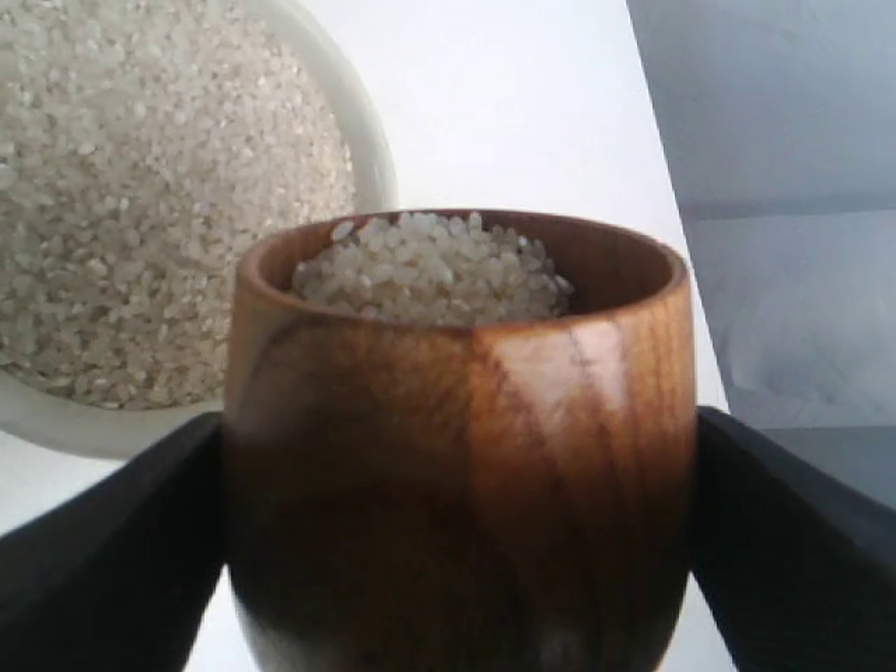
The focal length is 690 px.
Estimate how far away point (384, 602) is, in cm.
7.9
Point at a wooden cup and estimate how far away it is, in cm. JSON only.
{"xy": [464, 447], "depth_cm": 7.5}
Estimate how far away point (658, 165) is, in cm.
38.4
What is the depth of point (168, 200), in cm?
17.6
